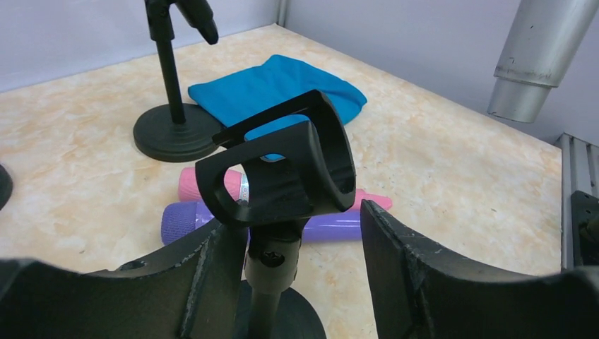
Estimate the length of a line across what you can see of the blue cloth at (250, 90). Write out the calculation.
True size ≈ 27.2 cm
Edges: (188, 92), (356, 88)
Apparent size = √((356 − 188)² + (92 − 88)²) = 168 px
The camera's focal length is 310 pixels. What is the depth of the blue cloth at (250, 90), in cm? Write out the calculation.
Distance = focal length × true size ÷ apparent size = 310 × 27.2 ÷ 168 = 50.2 cm
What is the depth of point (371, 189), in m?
0.40
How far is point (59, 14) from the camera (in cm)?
45.4
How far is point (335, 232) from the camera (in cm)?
30.9
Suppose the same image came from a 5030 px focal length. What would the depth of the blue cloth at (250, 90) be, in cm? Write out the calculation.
Distance = focal length × true size ÷ apparent size = 5030 × 27.2 ÷ 168 = 814.4 cm
